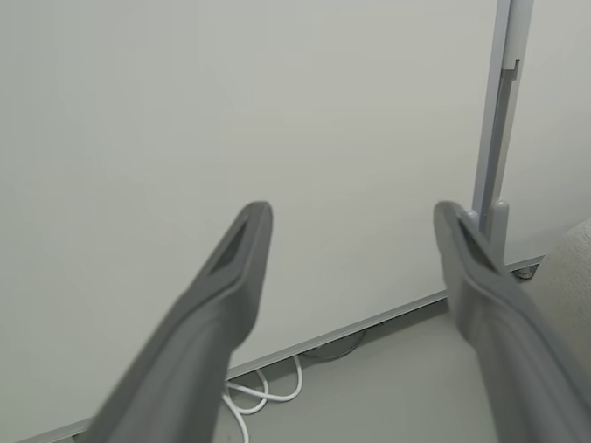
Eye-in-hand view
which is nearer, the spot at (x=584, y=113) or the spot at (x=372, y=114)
The spot at (x=372, y=114).
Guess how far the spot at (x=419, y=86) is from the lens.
About 588 mm.
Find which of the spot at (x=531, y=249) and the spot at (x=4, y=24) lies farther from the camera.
The spot at (x=531, y=249).
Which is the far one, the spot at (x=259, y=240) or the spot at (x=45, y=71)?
The spot at (x=45, y=71).
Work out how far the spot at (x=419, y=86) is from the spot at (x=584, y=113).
About 402 mm.
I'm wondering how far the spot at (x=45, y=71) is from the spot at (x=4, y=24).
About 51 mm.
